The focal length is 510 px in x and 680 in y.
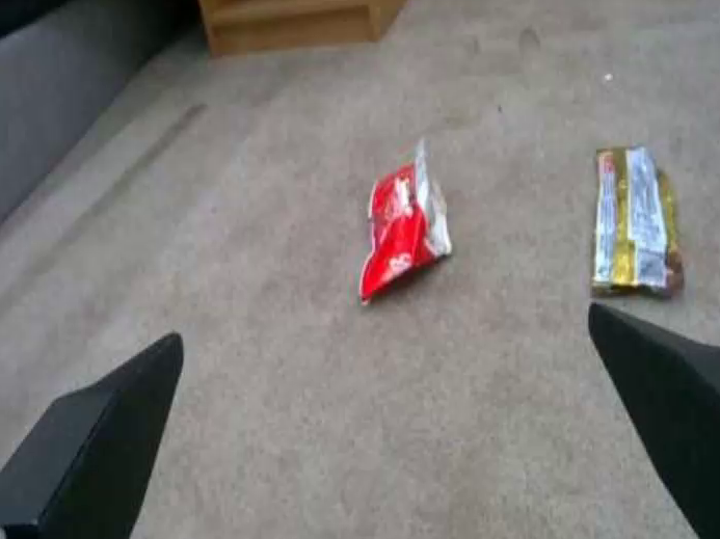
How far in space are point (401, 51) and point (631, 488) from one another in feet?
2.42

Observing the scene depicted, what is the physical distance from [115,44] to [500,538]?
1098mm

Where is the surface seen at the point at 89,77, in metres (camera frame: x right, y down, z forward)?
(-0.536, -0.286, 1.003)

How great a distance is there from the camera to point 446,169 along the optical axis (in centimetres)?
64.5

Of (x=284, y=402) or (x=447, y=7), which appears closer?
(x=284, y=402)

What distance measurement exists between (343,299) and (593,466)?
25.4cm

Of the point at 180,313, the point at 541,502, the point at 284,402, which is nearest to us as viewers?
the point at 541,502

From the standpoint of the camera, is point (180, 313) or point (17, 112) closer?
point (180, 313)

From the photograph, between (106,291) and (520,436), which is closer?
(520,436)

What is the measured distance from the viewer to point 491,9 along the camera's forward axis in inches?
39.42

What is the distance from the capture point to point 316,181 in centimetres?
69.0

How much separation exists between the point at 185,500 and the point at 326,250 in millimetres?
259

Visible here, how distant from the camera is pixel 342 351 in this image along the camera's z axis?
0.47 meters

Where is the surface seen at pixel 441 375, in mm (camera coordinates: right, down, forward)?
(67, 67, 432)

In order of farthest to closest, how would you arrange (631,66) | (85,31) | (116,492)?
(85,31) → (631,66) → (116,492)

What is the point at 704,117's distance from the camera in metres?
0.61

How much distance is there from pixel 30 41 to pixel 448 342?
0.81 metres

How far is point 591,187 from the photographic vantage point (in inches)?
22.24

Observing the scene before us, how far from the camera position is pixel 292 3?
104.5 cm

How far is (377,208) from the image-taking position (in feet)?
1.88

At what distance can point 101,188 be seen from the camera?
2.638 ft

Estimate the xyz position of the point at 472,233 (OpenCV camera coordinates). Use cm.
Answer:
(11.9, -2.9, 55.1)

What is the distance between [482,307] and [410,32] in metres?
0.64
